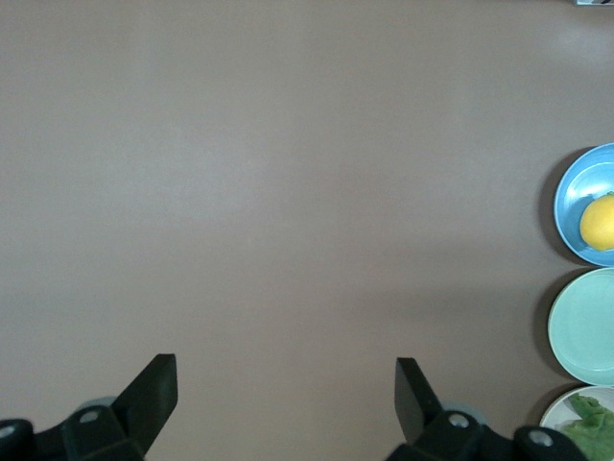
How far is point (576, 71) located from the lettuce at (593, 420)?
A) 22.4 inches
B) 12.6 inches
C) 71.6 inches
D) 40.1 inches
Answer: A)
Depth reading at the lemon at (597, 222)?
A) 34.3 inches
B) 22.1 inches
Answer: B)
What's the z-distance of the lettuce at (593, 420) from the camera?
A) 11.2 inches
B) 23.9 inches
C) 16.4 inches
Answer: B)
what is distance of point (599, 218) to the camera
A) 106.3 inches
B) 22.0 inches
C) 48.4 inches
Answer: B)
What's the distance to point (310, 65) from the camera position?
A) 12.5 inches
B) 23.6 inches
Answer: B)
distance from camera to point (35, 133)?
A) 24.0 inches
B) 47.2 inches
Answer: A)
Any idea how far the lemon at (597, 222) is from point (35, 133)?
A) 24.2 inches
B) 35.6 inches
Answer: B)
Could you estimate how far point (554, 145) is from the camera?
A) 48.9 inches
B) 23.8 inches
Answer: B)
